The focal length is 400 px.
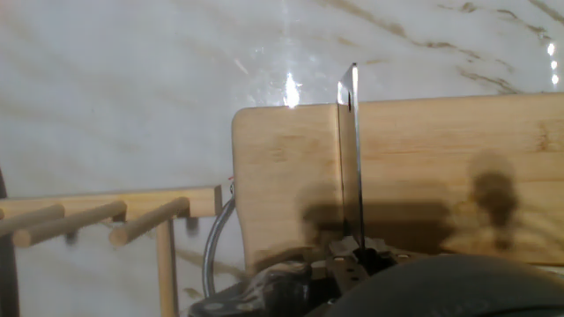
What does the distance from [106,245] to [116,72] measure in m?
0.125

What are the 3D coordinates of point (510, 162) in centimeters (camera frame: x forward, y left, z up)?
(26.4, -14.7, -0.1)

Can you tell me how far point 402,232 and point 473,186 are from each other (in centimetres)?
5.6

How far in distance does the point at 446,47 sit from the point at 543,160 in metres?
0.100

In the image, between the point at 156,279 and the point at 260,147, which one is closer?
the point at 260,147

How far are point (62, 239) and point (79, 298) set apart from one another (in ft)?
0.144

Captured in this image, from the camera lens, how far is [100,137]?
0.289 metres

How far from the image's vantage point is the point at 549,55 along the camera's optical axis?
0.925 feet

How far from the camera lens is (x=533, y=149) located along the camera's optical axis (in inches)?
10.38

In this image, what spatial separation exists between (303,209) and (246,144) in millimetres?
58

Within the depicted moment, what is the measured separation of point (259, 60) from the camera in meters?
0.286

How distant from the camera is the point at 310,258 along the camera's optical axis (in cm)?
26.8

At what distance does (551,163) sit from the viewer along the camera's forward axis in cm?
26.3

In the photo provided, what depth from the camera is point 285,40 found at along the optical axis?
0.286 m

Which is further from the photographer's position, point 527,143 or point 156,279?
point 156,279

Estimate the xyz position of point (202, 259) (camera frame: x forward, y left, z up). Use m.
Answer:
(0.287, 0.062, -0.071)

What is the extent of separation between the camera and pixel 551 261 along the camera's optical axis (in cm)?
26.5

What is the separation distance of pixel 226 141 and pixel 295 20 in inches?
3.92

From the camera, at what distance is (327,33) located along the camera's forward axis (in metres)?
0.285

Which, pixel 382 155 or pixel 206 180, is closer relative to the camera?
pixel 382 155

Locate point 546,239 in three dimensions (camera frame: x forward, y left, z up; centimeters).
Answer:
(26.4, -17.1, -5.2)
